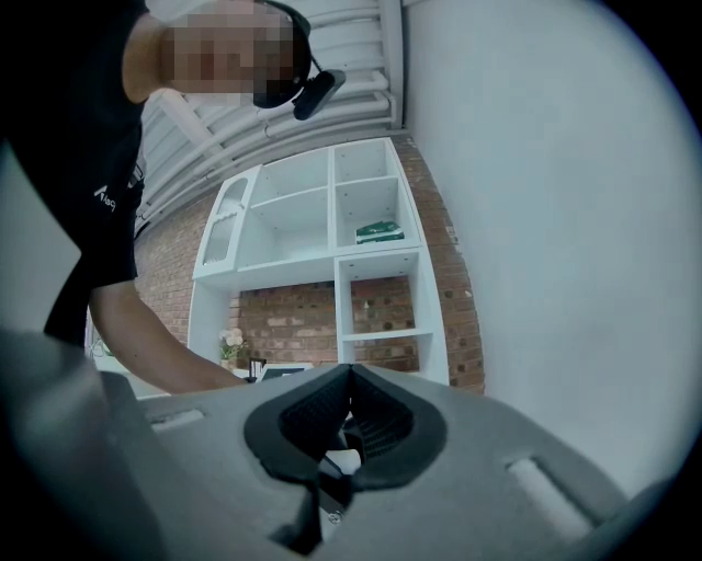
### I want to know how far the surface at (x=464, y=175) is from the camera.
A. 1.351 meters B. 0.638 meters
B

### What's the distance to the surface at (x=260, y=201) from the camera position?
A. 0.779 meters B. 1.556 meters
A

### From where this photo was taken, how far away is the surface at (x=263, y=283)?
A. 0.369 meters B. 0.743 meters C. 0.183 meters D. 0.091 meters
B

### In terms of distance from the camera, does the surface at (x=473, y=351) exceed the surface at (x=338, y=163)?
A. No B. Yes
A

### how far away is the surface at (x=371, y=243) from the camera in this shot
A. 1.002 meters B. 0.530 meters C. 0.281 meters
B

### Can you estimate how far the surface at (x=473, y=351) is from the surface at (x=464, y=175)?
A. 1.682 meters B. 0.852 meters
B

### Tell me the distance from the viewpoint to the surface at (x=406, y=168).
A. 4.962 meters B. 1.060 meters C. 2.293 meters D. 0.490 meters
B

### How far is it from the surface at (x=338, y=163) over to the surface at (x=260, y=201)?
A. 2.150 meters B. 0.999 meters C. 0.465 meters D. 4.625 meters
C

